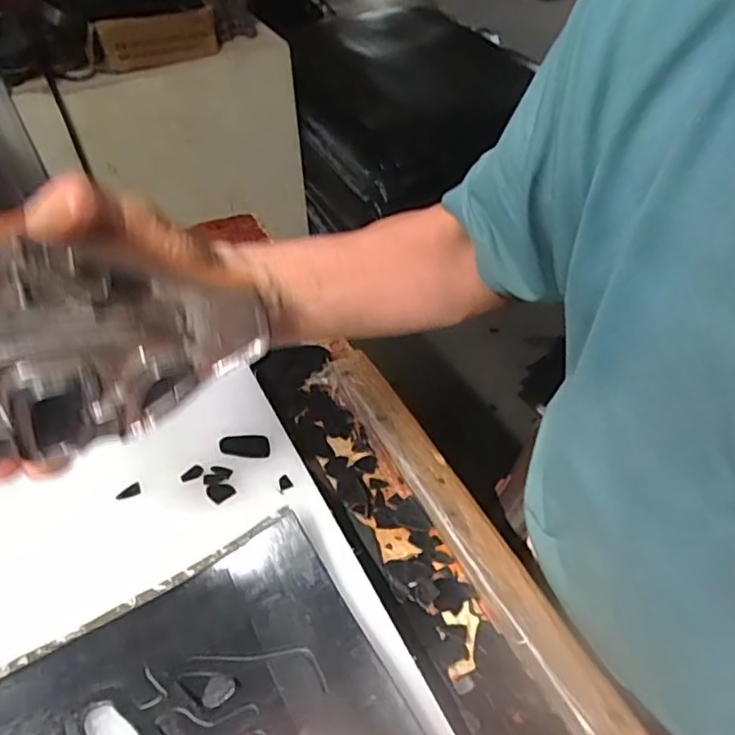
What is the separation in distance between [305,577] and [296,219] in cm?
172.3

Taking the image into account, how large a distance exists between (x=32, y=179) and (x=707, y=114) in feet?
5.264

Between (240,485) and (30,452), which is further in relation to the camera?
(240,485)

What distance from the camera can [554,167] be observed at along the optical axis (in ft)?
1.015

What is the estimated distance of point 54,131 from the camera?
4.617 feet

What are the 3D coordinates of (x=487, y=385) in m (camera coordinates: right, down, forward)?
(0.337, 0.051, 1.659)

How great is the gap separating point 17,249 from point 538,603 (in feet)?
1.161

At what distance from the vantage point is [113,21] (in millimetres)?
1342

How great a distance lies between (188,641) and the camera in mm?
358

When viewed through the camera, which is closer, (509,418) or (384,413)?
(384,413)

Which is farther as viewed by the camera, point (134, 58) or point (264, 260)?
point (134, 58)

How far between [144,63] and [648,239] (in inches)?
59.81

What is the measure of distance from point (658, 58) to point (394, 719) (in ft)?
1.130

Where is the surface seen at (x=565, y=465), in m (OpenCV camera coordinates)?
(0.120, 0.059, 0.358)

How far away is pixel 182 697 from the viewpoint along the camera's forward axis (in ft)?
1.099

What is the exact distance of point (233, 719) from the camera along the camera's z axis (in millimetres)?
331

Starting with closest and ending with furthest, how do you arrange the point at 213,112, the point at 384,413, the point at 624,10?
the point at 624,10
the point at 384,413
the point at 213,112

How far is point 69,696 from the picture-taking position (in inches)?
13.33

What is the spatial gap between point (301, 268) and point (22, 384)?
163 millimetres

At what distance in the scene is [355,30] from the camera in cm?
169.0

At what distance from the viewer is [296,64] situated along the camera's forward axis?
62.08 inches

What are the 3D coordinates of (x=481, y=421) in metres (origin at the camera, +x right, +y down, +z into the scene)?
(0.322, 0.153, 1.676)

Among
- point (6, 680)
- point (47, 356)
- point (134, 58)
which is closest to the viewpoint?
point (47, 356)
